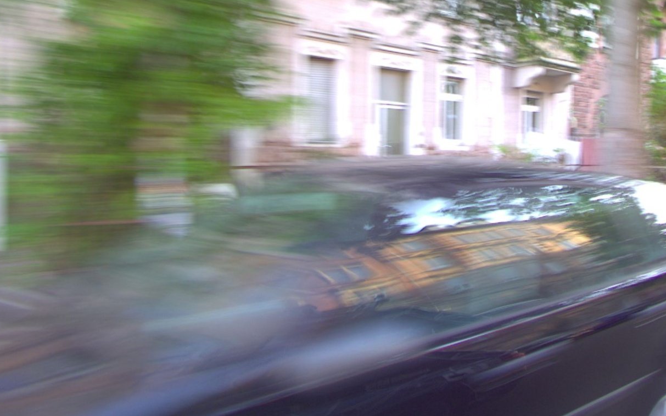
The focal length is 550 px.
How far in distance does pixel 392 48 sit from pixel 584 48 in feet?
19.6

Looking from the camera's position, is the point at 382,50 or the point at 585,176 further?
the point at 382,50

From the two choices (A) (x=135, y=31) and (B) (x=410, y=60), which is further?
(B) (x=410, y=60)

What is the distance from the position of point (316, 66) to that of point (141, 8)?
8.25 m

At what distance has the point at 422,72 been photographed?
1415 cm

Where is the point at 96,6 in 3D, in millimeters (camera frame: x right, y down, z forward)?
(-1697, -1410, 4098)

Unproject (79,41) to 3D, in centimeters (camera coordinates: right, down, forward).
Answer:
(-192, -123, 437)

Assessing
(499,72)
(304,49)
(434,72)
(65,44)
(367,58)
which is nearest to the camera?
(65,44)

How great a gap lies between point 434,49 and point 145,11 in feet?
35.5

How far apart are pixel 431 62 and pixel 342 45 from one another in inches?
113

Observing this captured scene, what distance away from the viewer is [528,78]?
53.1ft

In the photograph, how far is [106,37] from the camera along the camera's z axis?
14.6 ft

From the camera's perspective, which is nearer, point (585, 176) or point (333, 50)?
point (585, 176)

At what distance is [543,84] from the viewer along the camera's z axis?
685 inches

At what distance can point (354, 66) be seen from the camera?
12946mm

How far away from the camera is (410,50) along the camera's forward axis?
45.2 ft

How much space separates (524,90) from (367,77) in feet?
21.2

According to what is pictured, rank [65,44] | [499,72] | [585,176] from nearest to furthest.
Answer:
[585,176] < [65,44] < [499,72]

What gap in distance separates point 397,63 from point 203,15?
31.8ft

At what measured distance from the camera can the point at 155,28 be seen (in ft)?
15.5

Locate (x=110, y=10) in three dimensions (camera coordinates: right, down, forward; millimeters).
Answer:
(-1655, -1436, 4232)

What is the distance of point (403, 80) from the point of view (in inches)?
565

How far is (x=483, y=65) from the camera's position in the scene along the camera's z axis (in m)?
15.4
